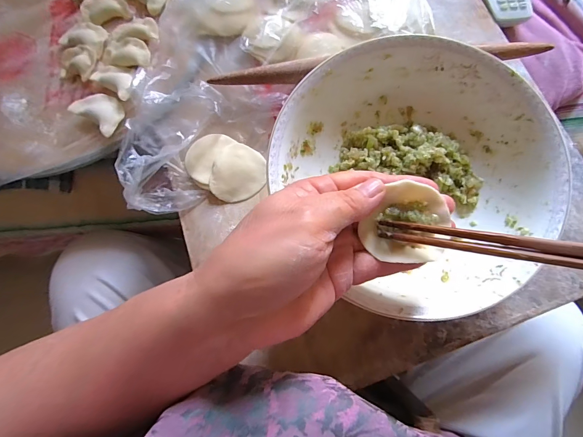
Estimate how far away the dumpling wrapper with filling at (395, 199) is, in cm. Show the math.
Edges: (358, 223), (452, 223)
Physical span ≈ 5.7 cm
Span in the image = 452 − 358 = 94 px
Focal length ≈ 320 px
Depth = focal length × physical span / span in the image = 320 × 5.7 / 94 = 19.4 cm
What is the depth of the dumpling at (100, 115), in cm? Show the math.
Edges: (71, 103), (113, 133)
Physical span ≈ 5.2 cm
Span in the image = √((113 − 71)² + (133 − 103)²) = 52 px
Depth = focal length × physical span / span in the image = 320 × 5.2 / 52 = 32.0 cm
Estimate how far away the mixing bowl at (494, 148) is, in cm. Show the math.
Edges: (268, 178), (569, 178)
Physical span ≈ 26.1 cm
Span in the image = 569 − 268 = 301 px
Depth = focal length × physical span / span in the image = 320 × 26.1 / 301 = 27.7 cm
